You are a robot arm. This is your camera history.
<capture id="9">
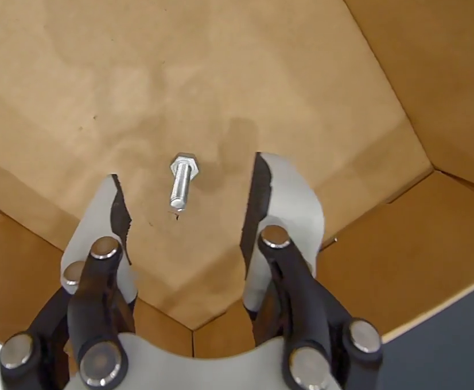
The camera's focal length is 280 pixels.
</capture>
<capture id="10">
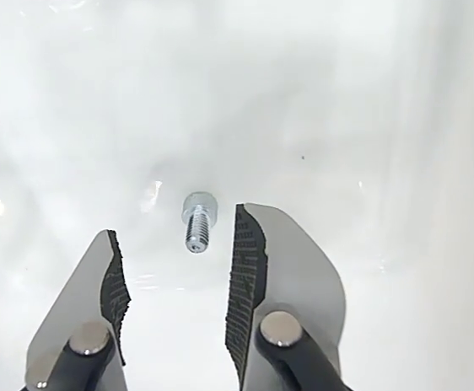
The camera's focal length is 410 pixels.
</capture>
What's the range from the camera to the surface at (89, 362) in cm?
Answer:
7.7 centimetres
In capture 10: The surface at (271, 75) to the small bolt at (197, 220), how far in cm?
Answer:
5.3 centimetres
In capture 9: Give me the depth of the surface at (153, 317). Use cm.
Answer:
19.4 centimetres
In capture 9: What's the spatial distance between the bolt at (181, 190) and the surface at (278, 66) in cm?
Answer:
7.7 centimetres
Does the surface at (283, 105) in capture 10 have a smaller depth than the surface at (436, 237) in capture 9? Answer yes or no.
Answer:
yes
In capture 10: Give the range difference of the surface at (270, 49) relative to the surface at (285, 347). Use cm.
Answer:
3.7 centimetres
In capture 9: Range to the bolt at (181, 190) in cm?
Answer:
13.5 centimetres
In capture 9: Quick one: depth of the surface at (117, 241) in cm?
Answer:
8.8 centimetres
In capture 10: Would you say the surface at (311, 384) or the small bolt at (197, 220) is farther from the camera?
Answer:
the small bolt at (197, 220)
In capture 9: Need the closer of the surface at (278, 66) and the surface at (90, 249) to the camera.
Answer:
the surface at (90, 249)
